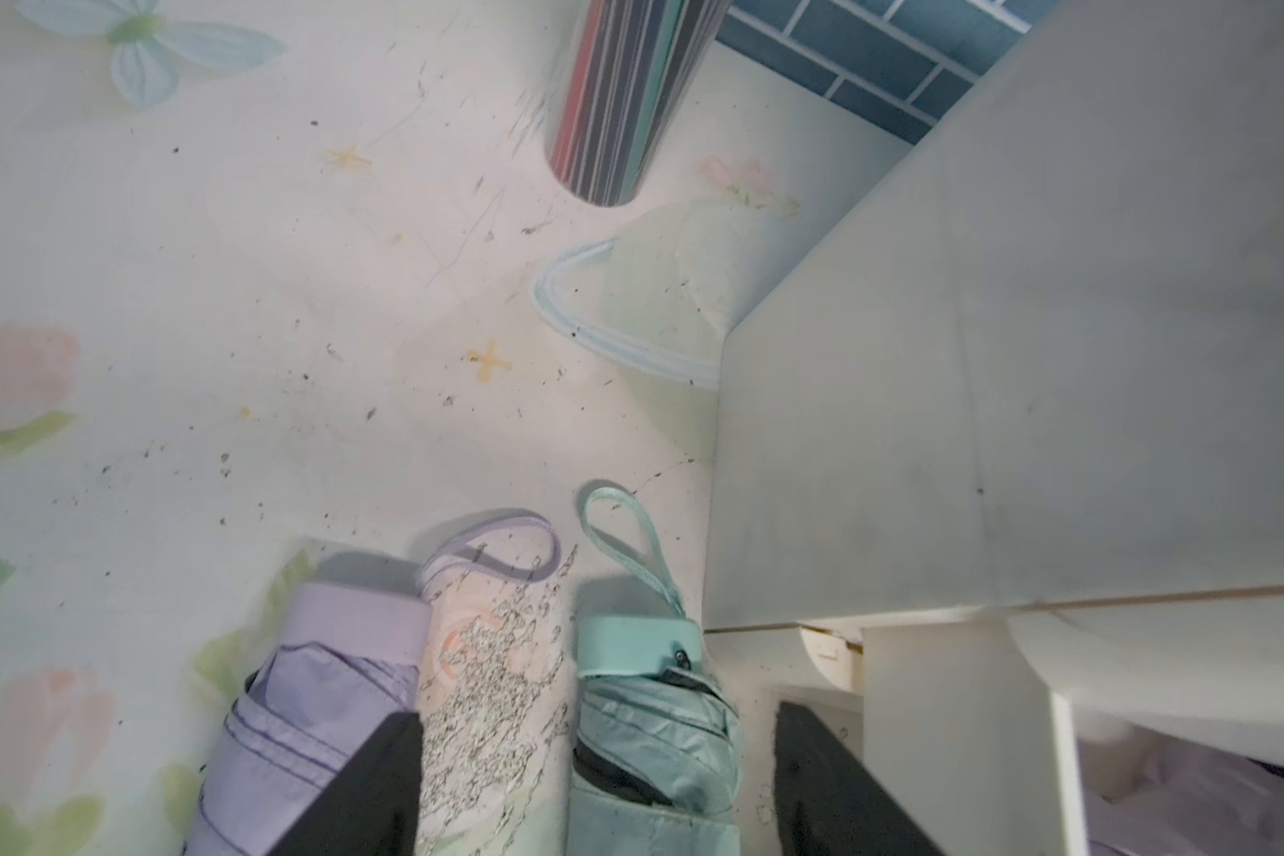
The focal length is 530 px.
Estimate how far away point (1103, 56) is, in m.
0.140
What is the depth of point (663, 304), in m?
0.326
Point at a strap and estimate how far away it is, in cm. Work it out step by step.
Pixel: (451, 555)
Opposite edges: (429, 558), (560, 544)
Size in pixels = sqrt((560 - 429)^2 + (558 - 544)^2) = 132 px
Actual size: about 6.0 cm
Distance = focal length * actual size / size in pixels = 530 * 6.0 / 132 = 24.1 cm
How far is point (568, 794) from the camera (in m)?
0.224
